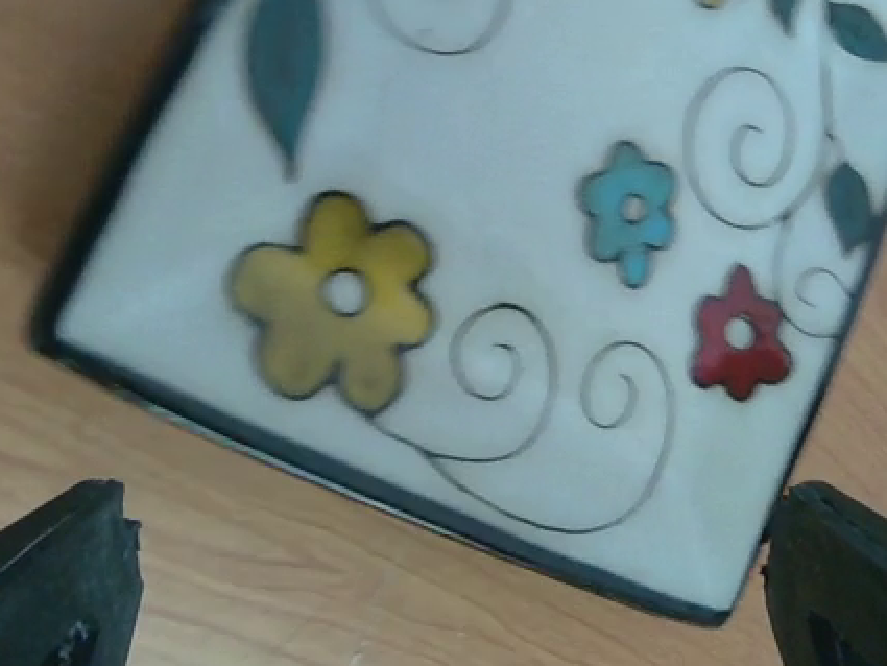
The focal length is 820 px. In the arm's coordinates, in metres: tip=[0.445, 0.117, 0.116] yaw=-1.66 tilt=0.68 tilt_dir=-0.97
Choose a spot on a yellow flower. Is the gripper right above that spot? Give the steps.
Yellow flower: pixel (334, 301)
Going straight down, the gripper lands at: (246, 407)
Error right in the picture ~ 0.021 m
Error up in the picture ~ 0.019 m
Picture right, in the arm's axes = (cos(yaw), sin(yaw)) = (cos(-1.66), sin(-1.66)) = (-0.089, -0.996)
Picture up, in the arm's axes = (-sin(yaw), cos(yaw)) = (0.996, -0.089)
Move = error right * picture right + error up * picture up = 0.021 * (-0.089, -0.996) + 0.019 * (0.996, -0.089) = (0.017, -0.023) m
New position = tip + move = (0.445, 0.117) + (0.017, -0.023) = (0.462, 0.094) m
Distance to move = sqrt(0.017**2 + (-0.023)**2) = 0.029 m
Lined up (within 0.02 m)? 0.029 >= 0.02, so no
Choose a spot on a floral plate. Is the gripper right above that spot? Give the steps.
Floral plate: pixel (487, 218)
Going straight down, the gripper lands at: (246, 407)
Error right in the picture ~ 0.061 m
Error up in the picture ~ 0.037 m
Picture right, in the arm's axes = (cos(yaw), sin(yaw)) = (cos(-1.66), sin(-1.66)) = (-0.089, -0.996)
Picture up, in the arm's axes = (-sin(yaw), cos(yaw)) = (0.996, -0.089)
Move = error right * picture right + error up * picture up = 0.061 * (-0.089, -0.996) + 0.037 * (0.996, -0.089) = (0.031, -0.064) m
New position = tip + move = (0.445, 0.117) + (0.031, -0.064) = (0.476, 0.053) m
Distance to move = sqrt(0.031**2 + (-0.064)**2) = 0.071 m
Lined up (within 0.02 m)? 0.071 >= 0.02, so no
